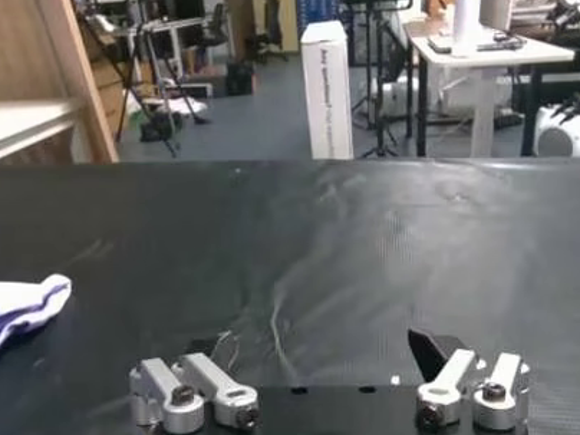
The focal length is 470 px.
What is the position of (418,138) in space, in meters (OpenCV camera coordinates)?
(0.615, -0.376, 2.253)

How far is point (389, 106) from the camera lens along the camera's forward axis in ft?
12.262

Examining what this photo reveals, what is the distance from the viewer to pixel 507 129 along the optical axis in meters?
3.276

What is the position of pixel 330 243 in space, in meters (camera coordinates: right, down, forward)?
(0.039, 0.025, 0.445)

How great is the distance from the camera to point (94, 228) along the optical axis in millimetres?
526

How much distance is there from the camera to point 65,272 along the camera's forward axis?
1.465ft

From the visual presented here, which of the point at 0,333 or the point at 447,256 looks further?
the point at 447,256

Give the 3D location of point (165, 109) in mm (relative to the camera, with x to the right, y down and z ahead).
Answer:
(-1051, -910, 4052)

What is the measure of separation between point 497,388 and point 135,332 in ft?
0.914

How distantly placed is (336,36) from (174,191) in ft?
2.638

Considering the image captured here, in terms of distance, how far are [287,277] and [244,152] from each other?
3.044 meters

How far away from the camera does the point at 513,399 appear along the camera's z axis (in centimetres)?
13.9

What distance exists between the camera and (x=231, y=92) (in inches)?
209.42

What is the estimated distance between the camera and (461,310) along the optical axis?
33.8 cm

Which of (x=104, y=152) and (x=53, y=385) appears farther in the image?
(x=104, y=152)

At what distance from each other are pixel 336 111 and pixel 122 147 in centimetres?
292.3

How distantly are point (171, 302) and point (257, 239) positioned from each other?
11.5 cm

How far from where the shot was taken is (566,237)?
41.1 cm

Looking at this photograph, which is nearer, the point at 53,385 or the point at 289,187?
the point at 53,385

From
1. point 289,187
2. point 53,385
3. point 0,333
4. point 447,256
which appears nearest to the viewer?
point 53,385

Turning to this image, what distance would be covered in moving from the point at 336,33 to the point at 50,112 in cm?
78.7

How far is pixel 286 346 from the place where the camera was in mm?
324

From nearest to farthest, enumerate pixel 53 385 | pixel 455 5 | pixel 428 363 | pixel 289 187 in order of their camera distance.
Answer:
pixel 428 363, pixel 53 385, pixel 289 187, pixel 455 5
